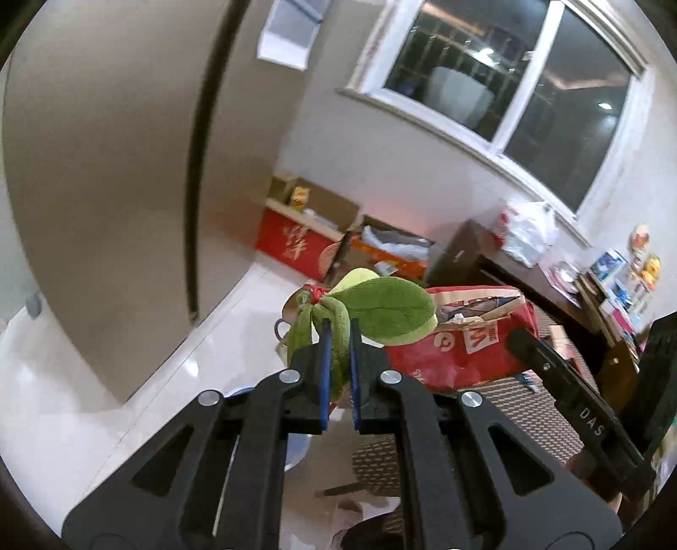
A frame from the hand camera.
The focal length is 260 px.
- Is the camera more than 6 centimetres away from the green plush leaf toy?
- yes
